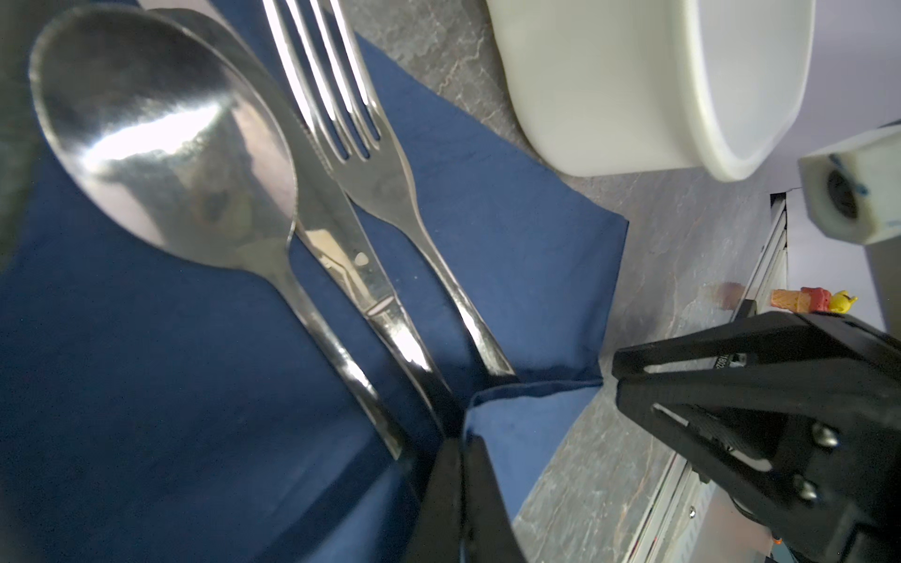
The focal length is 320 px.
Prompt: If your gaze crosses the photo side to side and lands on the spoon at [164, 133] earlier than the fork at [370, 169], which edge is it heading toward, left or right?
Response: right

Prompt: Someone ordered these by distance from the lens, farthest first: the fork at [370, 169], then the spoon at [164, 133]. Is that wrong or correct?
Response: correct

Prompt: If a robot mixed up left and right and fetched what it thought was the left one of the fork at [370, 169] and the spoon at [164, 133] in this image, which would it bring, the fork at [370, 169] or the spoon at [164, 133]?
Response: the fork

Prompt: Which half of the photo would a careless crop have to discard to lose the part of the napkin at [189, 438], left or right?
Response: left

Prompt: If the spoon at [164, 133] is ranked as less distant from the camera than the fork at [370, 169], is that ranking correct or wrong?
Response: correct

